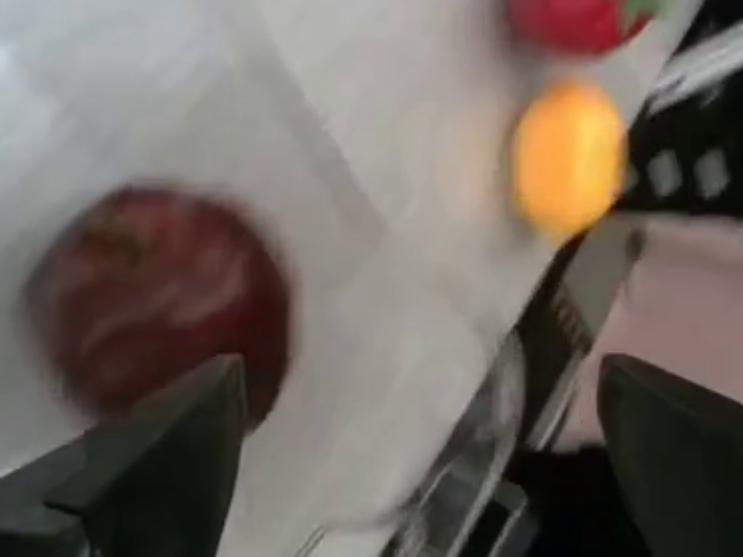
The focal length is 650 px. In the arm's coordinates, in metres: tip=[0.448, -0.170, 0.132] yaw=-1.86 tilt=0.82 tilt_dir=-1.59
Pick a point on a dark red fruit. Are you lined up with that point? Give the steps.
Dark red fruit: pixel (161, 299)
Where the gripper would land, going straight down: (213, 328)
Gap right in the picture: about -0.010 m
Gap up in the picture: about 0.008 m
Picture right, in the arm's axes = (cos(yaw), sin(yaw)) = (cos(-1.86), sin(-1.86)) = (-0.285, -0.958)
Picture up, in the arm's axes = (-sin(yaw), cos(yaw)) = (0.958, -0.285)
Move = gap right * picture right + gap up * picture up = -0.010 * (-0.285, -0.958) + 0.008 * (0.958, -0.285) = (0.011, 0.007) m
New position = tip + move = (0.448, -0.170) + (0.011, 0.007) = (0.459, -0.163) m
Distance to move = sqrt(0.011^2 + 0.007^2) = 0.013 m
Lined up (within 0.02 m)? 0.013 < 0.02, so yes
